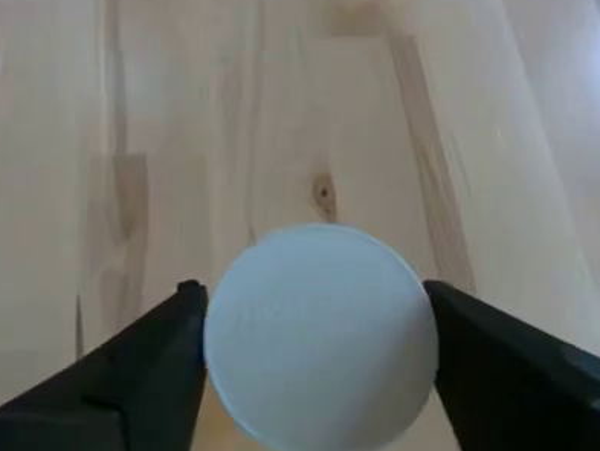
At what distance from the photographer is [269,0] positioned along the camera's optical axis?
19.9cm

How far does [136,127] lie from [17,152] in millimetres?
41

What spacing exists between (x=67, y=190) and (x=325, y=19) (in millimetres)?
120

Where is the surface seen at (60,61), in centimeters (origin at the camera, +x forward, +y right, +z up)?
(17.9, -8.9, 6.0)

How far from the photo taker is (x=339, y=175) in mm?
178

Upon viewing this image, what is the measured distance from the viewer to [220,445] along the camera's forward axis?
14.5 cm

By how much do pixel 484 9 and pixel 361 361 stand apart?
0.595ft

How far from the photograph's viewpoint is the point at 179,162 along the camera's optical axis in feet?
0.564

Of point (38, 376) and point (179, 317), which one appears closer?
point (179, 317)

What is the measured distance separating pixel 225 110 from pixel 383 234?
7.3 cm

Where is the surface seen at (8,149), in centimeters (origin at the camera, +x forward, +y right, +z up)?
(16.5, -10.0, 2.6)

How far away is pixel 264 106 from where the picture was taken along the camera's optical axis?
183 mm

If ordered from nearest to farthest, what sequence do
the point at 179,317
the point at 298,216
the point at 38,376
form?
the point at 179,317, the point at 38,376, the point at 298,216

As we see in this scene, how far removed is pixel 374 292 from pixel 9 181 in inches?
5.25

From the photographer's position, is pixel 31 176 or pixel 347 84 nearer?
pixel 31 176

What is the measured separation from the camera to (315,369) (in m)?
0.090

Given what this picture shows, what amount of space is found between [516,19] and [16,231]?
213 millimetres

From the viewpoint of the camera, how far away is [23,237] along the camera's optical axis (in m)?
0.156

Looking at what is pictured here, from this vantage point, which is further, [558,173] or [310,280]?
[558,173]

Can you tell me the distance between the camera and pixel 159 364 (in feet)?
0.236

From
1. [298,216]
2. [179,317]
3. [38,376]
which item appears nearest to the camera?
[179,317]

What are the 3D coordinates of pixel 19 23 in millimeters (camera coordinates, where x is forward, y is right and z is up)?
(181, -106, 76)

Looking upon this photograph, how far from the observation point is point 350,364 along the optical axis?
90 millimetres
